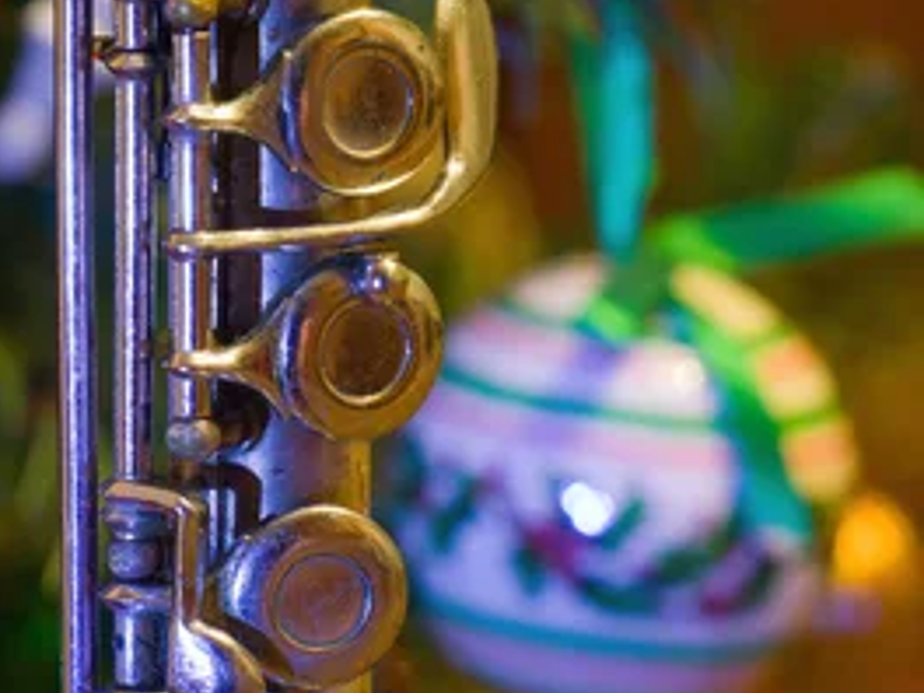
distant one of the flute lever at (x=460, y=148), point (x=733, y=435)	Point (x=733, y=435)
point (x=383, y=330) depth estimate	0.520 m
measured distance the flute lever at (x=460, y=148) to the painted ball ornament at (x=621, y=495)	0.199 m
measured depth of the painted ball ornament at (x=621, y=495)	0.711 m
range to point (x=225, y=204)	0.525 m
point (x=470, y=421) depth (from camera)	0.720 m
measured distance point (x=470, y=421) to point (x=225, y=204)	0.204 m
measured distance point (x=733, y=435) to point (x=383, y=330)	0.209 m
